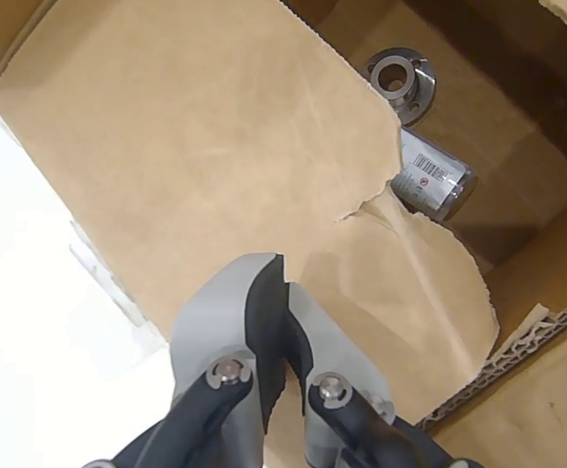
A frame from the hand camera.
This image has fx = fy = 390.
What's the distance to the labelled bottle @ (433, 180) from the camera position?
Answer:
Its depth is about 24.0 centimetres.
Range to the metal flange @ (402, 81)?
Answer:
It's about 28.1 centimetres away.
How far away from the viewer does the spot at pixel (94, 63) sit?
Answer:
Close to 16.7 centimetres.
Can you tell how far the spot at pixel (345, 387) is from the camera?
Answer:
8.3 centimetres.
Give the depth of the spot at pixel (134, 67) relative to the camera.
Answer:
Around 16.1 centimetres.
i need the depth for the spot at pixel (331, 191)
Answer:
Roughly 13.4 centimetres from the viewpoint.
